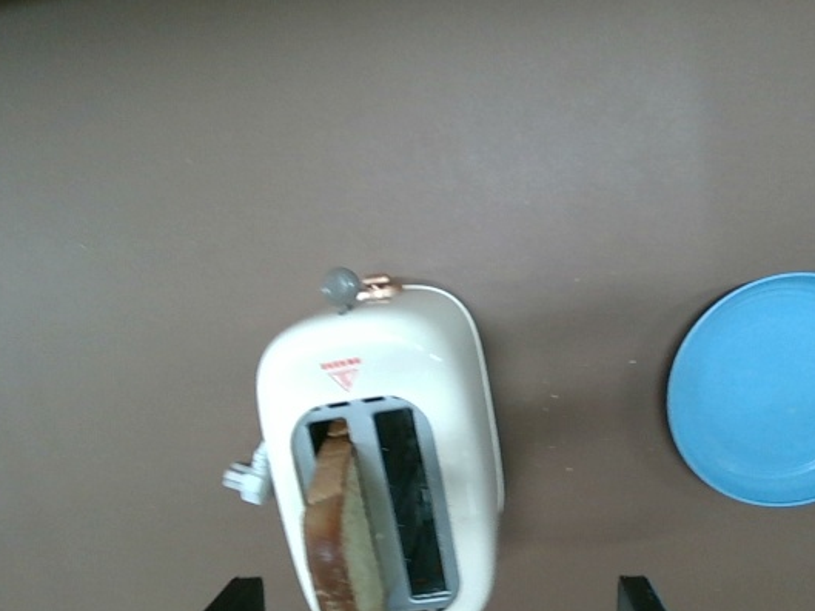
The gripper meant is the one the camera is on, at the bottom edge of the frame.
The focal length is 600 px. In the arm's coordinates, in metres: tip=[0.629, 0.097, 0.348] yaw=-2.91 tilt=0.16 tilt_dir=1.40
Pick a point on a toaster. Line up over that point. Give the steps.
Toaster: pixel (453, 374)
Going straight down, the gripper lands at: (494, 338)
Gap right in the image ~ -0.019 m
Gap up in the image ~ 0.008 m (measured in the arm's xy plane; from this camera angle, the point appears below the landing spot)
Image right, in the arm's axes = (cos(yaw), sin(yaw)) = (cos(-2.91), sin(-2.91)) = (-0.973, -0.230)
Image up, in the arm's axes = (-sin(yaw), cos(yaw)) = (0.230, -0.973)
Move = gap right * image right + gap up * image up = -0.019 * (-0.973, -0.230) + 0.008 * (0.230, -0.973) = (0.020, -0.003) m
Goal = tip + move = (0.629, 0.097) + (0.020, -0.003) = (0.649, 0.094) m
Distance to move = sqrt(0.020**2 + (-0.003)**2) = 0.02022 m
Lined up to begin with (within 0.02 m)? 0.02022 >= 0.02, so no
